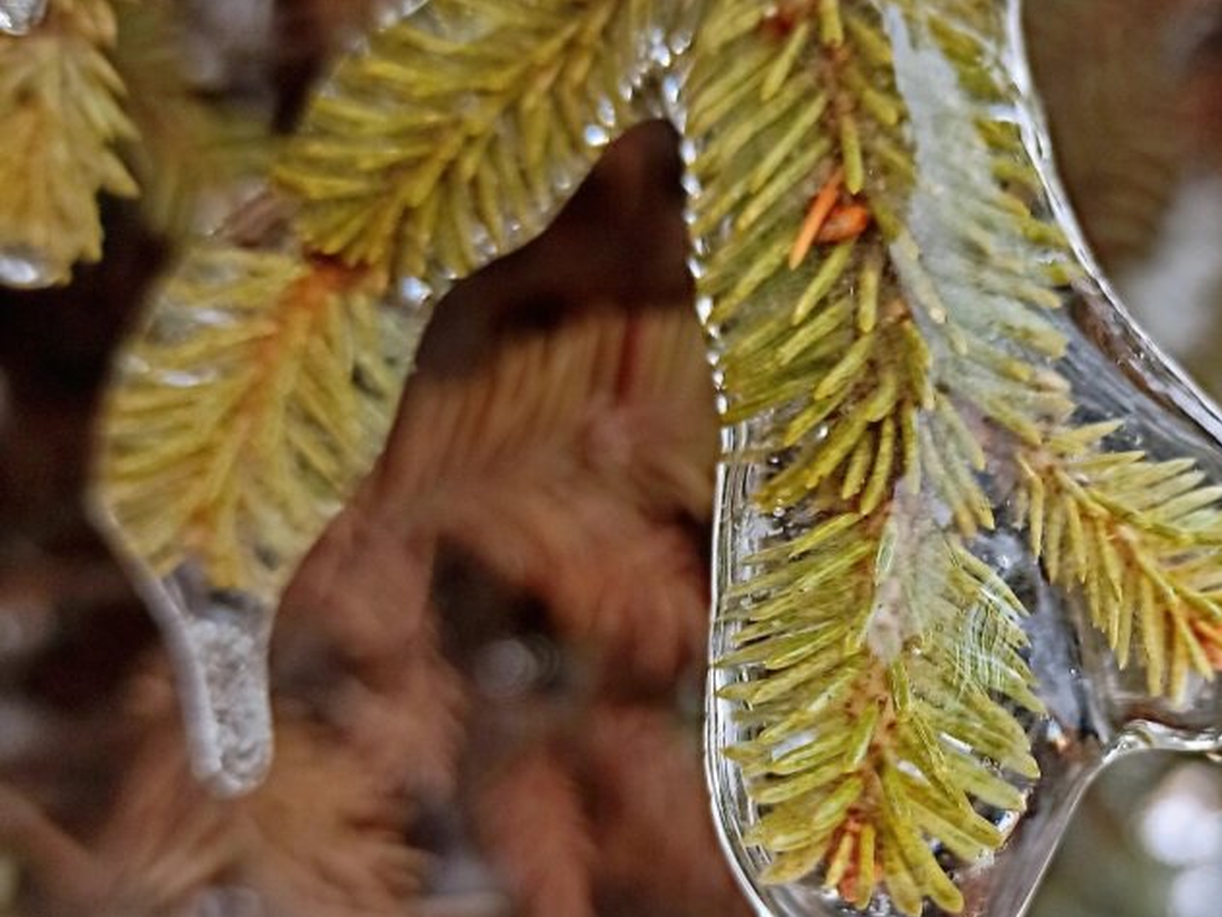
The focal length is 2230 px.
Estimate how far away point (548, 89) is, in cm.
16.1
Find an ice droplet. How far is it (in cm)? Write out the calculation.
Location: (219, 676)
Edges: (188, 565), (246, 790)
Apparent size = √((246 - 188)² + (790 - 565)²) = 232 px
Physical size ≈ 1.8 cm
Distance from the camera = focal length × physical size / apparent size = 2230 × 1.8 / 232 = 17.3 cm
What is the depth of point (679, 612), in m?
0.24
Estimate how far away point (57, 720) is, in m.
0.25
